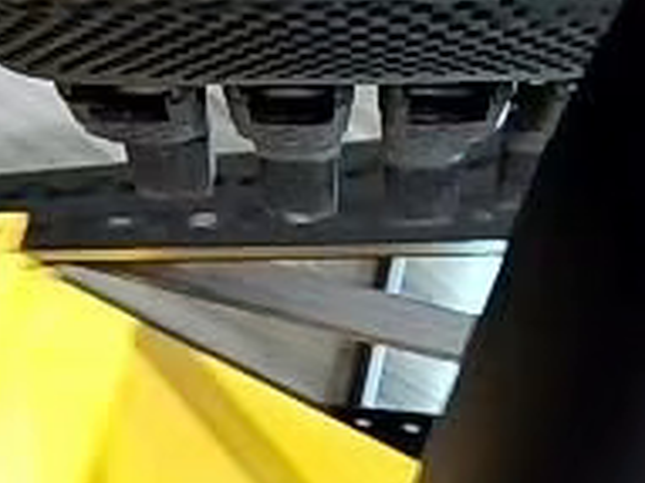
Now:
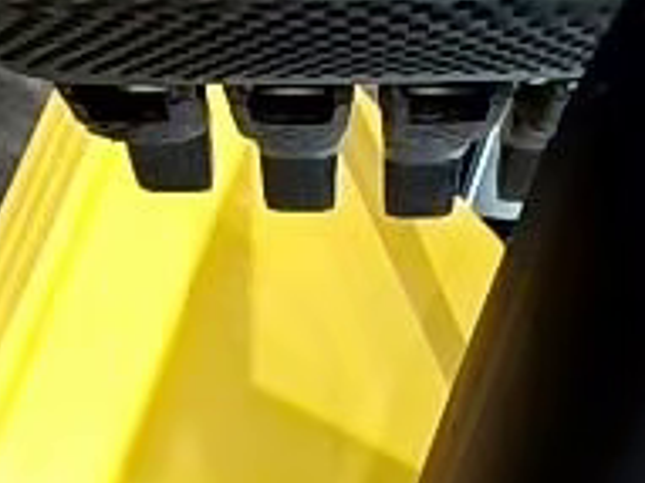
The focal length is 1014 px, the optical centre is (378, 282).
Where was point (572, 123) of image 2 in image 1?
on the gripper
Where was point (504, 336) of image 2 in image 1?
on the gripper
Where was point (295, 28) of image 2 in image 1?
on the gripper
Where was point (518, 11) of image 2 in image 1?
on the gripper
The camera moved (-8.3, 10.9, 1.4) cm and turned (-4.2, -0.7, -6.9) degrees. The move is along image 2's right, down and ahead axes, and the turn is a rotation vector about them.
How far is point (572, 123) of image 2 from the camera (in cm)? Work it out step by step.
Same point in image 1: it moves with the camera, so can't triangulate
Depth ≈ 6.5 cm
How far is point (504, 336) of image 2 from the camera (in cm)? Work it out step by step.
Same point in image 1: it moves with the camera, so can't triangulate
Depth ≈ 6.5 cm
